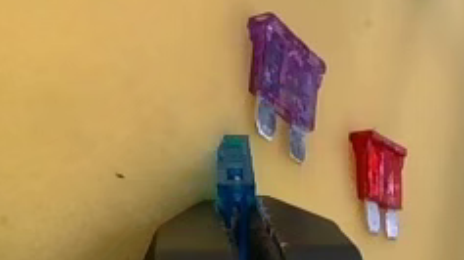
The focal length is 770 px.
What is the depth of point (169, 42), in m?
0.104
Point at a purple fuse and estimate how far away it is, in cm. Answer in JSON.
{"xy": [284, 83], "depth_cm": 12.4}
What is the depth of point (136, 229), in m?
0.090
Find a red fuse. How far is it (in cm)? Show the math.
Position in the image: (380, 157)
Endpoints: (377, 131), (377, 233)
Size in the image = 233 - 131 = 102 px
Real size ~ 1.9 cm
Distance = focal length * real size / size in the image = 770 * 1.9 / 102 = 14.3 cm
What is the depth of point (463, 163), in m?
0.210
